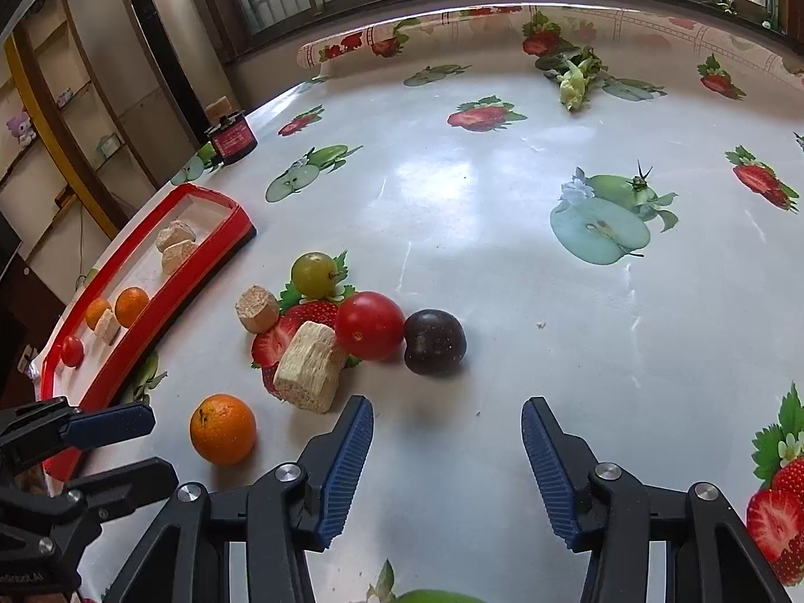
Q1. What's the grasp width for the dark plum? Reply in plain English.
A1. Close to 2.5 centimetres.

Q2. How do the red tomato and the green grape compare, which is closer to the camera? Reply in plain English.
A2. the red tomato

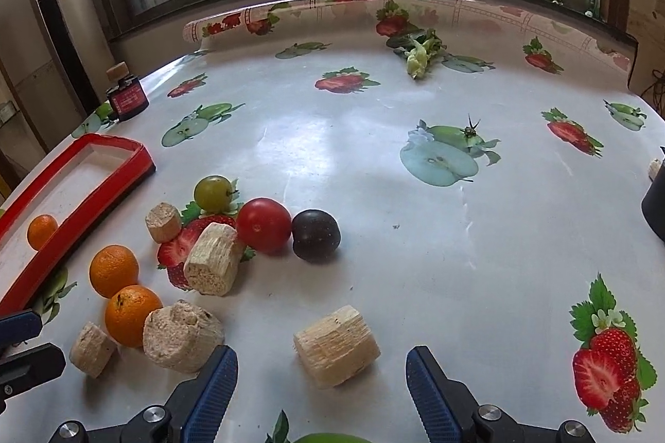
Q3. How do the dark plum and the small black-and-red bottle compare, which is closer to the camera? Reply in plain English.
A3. the dark plum

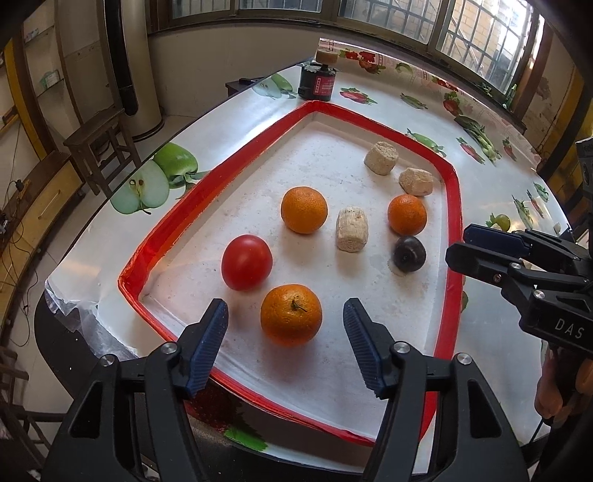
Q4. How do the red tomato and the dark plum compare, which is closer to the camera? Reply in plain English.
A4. the red tomato

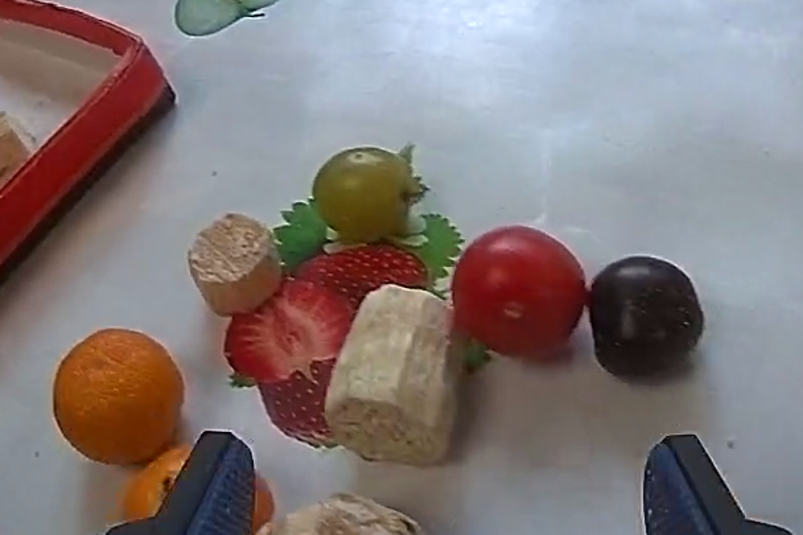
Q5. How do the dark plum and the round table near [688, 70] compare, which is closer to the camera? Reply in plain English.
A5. the dark plum

